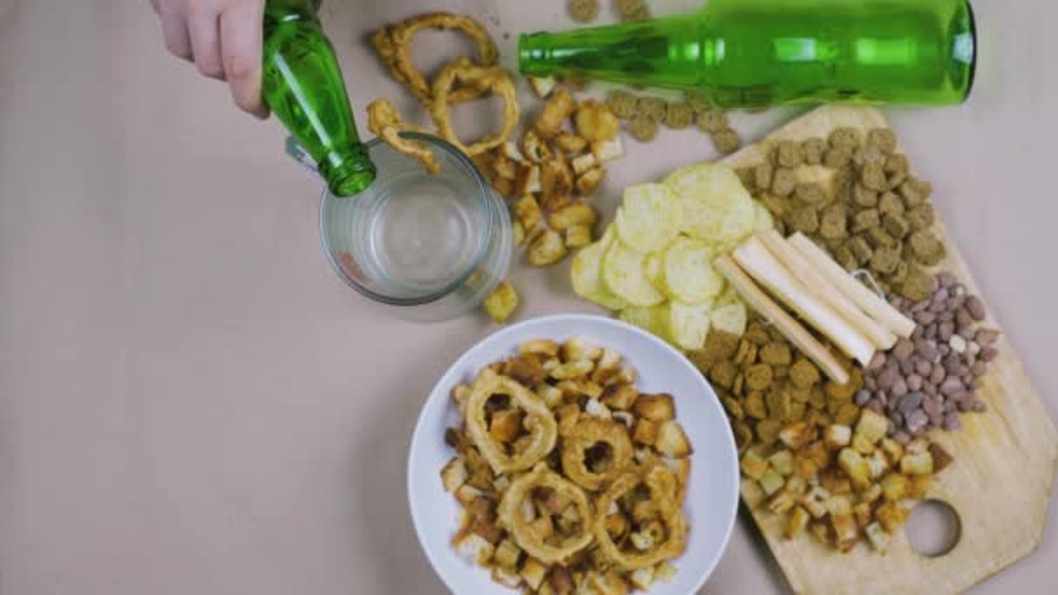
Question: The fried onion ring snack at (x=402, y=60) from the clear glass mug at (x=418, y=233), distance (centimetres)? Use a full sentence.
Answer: A straight line from the fried onion ring snack at (x=402, y=60) to the clear glass mug at (x=418, y=233) would be 9.5 cm long.

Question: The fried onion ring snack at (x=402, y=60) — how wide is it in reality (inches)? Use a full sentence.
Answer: The fried onion ring snack at (x=402, y=60) is approximately 1.9 in in width.

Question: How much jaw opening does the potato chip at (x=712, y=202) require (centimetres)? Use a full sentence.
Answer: Width-wise, the potato chip at (x=712, y=202) comes in at 4.1 cm.

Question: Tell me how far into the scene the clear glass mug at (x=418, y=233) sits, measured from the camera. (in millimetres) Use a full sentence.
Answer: The clear glass mug at (x=418, y=233) is at a depth of 838 mm.

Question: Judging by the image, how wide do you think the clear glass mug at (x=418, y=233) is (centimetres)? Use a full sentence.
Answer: To fit around the clear glass mug at (x=418, y=233), the fingers should spread 9.4 cm.

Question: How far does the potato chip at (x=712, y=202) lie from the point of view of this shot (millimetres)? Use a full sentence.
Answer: The potato chip at (x=712, y=202) is at a depth of 820 mm.

